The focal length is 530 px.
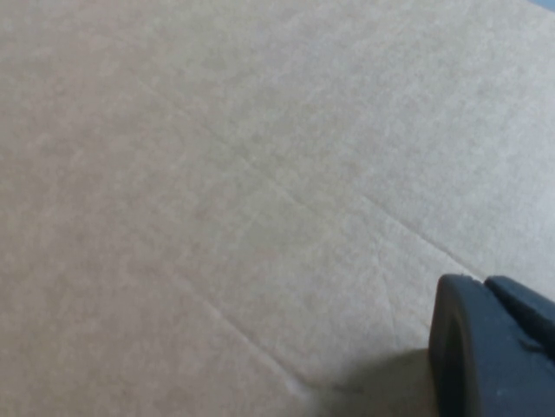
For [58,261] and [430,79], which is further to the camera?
[430,79]

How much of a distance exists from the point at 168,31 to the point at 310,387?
0.486 ft

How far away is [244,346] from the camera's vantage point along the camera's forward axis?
129mm

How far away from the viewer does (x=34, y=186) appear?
156 millimetres

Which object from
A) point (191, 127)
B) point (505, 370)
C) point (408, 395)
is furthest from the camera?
point (191, 127)

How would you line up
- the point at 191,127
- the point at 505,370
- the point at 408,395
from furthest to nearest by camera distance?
the point at 191,127, the point at 408,395, the point at 505,370

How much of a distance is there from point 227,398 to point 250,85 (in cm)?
11.1

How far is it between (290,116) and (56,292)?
91 millimetres

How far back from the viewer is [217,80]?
0.623ft

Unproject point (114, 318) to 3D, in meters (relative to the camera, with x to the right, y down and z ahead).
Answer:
(-0.041, 0.026, 0.131)

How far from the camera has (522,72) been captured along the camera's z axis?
0.20m

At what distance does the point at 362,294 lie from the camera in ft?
0.46

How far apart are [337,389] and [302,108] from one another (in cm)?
9.7

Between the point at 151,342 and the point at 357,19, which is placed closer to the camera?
the point at 151,342

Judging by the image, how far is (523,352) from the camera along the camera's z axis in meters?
0.08

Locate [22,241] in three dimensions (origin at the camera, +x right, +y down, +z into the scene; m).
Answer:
(-0.070, 0.007, 0.144)

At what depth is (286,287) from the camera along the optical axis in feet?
0.46

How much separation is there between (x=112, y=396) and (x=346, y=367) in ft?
0.18

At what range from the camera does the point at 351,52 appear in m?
0.20

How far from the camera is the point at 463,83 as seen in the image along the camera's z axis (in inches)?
7.69

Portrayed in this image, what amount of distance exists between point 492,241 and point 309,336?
6.1 cm

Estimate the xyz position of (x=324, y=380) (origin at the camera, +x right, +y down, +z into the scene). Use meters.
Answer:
(0.011, 0.039, 0.125)
